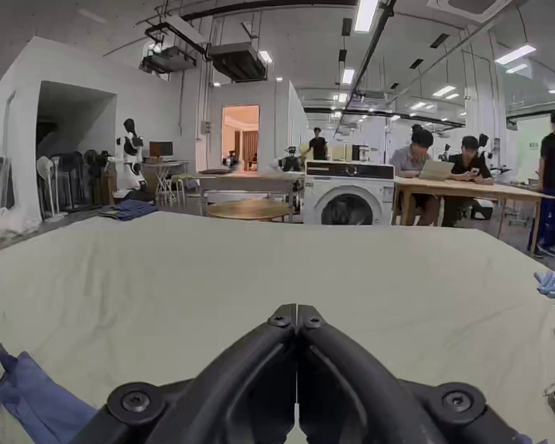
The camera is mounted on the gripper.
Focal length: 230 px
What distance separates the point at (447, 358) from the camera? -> Roughly 26 cm.
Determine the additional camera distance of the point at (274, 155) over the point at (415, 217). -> Roughly 427 cm.
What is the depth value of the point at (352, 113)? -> Roughly 701 cm.
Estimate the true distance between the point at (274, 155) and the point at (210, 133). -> Roughly 202 cm.
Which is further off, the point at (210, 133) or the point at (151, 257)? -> The point at (210, 133).
